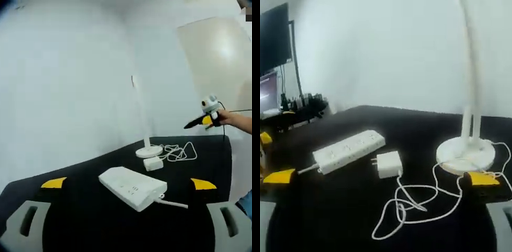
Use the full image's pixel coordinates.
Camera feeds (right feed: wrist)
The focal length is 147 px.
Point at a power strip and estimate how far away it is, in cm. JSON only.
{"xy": [348, 150], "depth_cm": 37.2}
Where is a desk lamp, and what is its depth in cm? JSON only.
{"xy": [469, 65], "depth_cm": 24.1}
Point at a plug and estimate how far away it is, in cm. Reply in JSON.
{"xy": [388, 164], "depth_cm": 28.9}
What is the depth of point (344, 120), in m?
0.738
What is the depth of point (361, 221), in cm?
18.2
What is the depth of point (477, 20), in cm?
39.5
